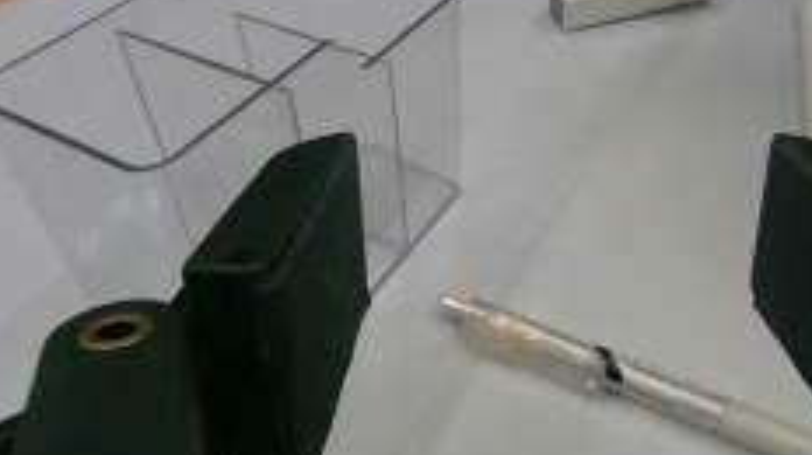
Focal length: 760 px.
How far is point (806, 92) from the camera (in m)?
0.343
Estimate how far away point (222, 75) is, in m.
0.194
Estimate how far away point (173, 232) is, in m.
0.172
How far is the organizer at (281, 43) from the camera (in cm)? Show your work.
Real span ≈ 13.2 cm
Edges: (60, 250), (457, 28)
Apparent span = √((457 - 60)² + (250 - 28)²) = 455 px
Depth = focal length · real span / apparent span = 760 · 13.2 / 455 = 22.0 cm
